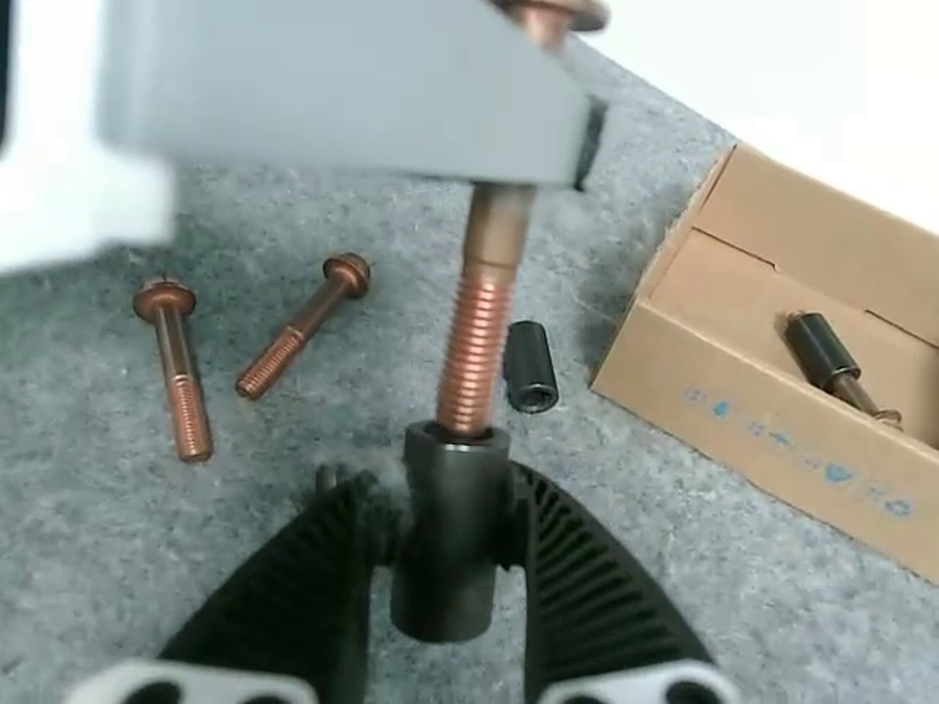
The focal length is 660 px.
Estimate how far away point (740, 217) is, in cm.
34.8
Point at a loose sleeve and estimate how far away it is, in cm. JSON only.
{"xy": [531, 367], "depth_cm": 25.1}
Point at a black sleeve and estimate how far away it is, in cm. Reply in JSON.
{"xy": [446, 565], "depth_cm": 11.5}
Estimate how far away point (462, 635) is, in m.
0.119
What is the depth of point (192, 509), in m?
0.198
